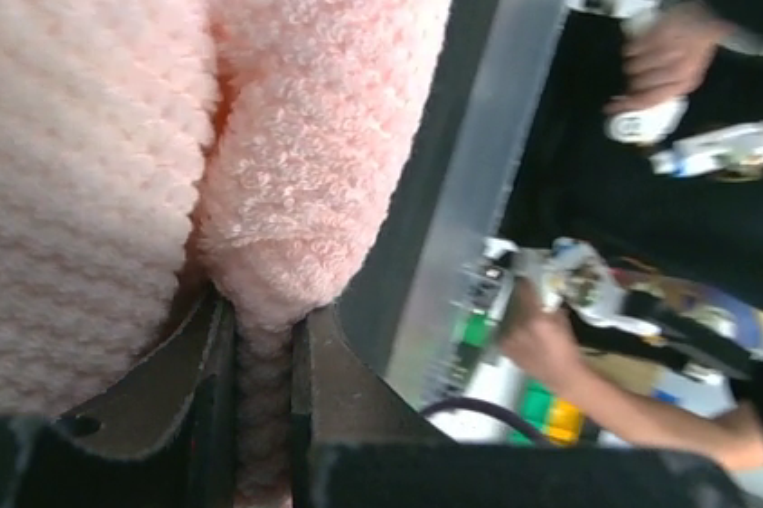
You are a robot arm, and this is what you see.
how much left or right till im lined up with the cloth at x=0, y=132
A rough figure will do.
left 3 centimeters
